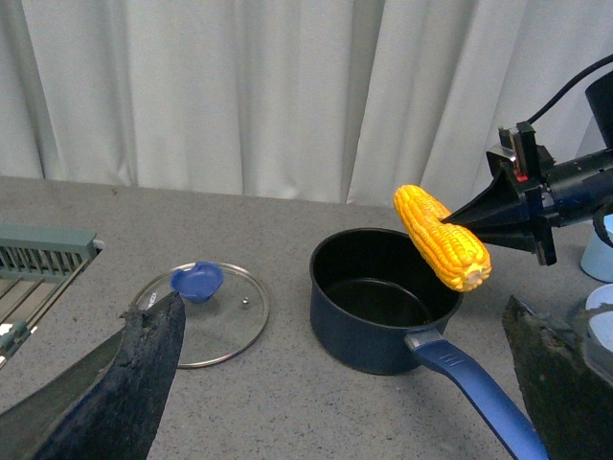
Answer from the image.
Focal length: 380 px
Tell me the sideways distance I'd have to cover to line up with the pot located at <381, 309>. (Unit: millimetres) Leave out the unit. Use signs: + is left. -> -87
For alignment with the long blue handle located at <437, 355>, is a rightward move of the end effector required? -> yes
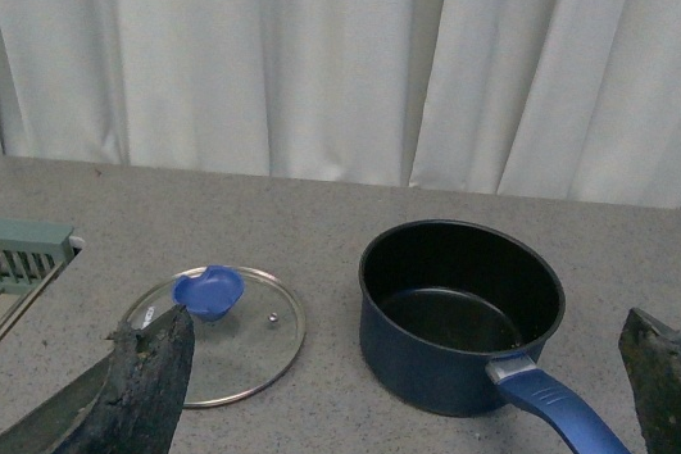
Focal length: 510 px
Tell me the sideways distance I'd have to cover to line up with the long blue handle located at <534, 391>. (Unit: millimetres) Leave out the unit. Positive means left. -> -106
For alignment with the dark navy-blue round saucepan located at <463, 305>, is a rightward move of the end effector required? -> yes
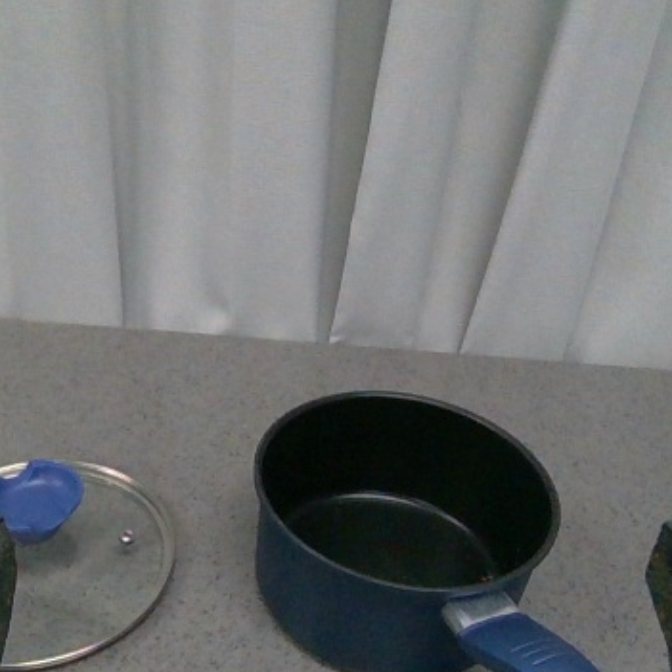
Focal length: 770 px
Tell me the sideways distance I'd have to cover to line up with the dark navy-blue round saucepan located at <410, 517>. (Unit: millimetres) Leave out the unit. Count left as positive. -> -96
